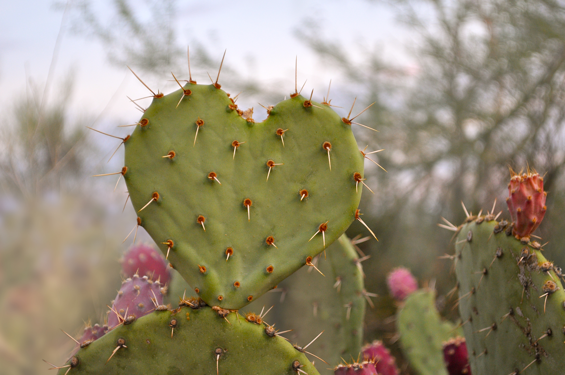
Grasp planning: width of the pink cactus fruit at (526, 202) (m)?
The breadth of the pink cactus fruit at (526, 202) is about 0.029 meters.
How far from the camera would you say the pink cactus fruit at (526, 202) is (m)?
The range from the camera to the pink cactus fruit at (526, 202) is 0.407 meters.
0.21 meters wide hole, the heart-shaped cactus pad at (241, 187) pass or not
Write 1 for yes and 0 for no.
1
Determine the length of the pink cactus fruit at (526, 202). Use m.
Measured along its longest side, the pink cactus fruit at (526, 202) is about 0.055 meters.
